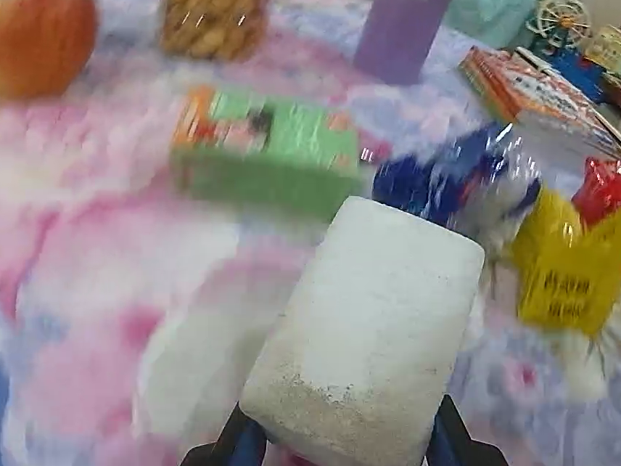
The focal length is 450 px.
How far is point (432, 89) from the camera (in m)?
0.370
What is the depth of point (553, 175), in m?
0.337
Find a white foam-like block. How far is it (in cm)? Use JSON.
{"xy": [352, 372], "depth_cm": 10.4}
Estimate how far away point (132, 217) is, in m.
0.177
